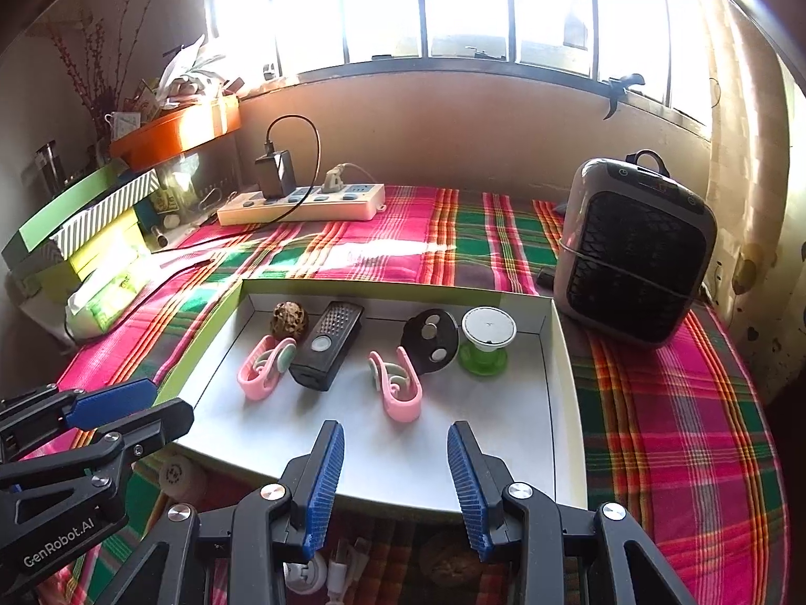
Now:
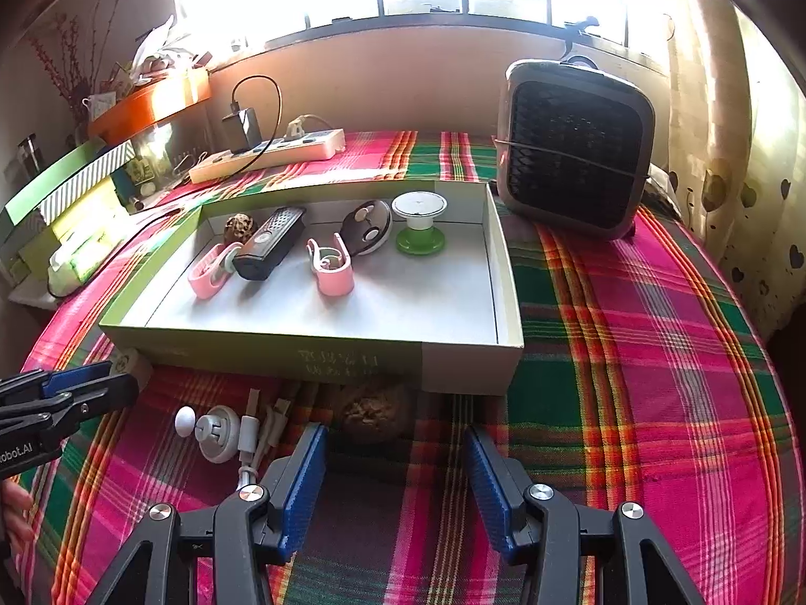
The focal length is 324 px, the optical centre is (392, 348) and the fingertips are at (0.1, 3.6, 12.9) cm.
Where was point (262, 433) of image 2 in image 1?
[349, 574]
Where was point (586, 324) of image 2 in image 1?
[628, 453]
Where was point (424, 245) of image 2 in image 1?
[488, 366]
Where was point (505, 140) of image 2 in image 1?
[573, 249]
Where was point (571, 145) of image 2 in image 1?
[635, 261]
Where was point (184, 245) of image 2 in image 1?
[225, 326]
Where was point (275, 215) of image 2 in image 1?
[330, 311]
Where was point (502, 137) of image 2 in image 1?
[570, 245]
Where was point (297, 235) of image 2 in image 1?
[354, 336]
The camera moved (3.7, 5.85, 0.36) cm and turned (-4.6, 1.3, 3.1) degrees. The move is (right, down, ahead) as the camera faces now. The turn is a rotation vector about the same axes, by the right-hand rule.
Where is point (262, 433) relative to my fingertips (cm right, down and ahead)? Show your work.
Match in image 1: (349, 574)
Lens distortion: too large to triangulate
Depth by eye ≈ 12.6 cm
Right of the camera ≈ -5.5 cm
Down from the camera ≈ 3.6 cm
Offset = (right, down, depth) - fingertips = (-5.5, 3.6, 12.6) - (0.1, 3.6, 12.9) = (-5.6, 0.0, -0.3) cm
Between the fingers? no
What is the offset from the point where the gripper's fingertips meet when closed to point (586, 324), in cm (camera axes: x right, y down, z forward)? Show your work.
Match in image 1: (628, 453)
Lens distortion: too large to triangulate
Depth by eye ≈ 16.0 cm
Right of the camera ≈ 11.0 cm
Down from the camera ≈ -1.4 cm
Offset = (right, down, depth) - fingertips = (11.0, -1.4, 16.0) - (0.1, 3.6, 12.9) = (10.9, -5.0, 3.1) cm
Between the fingers? no
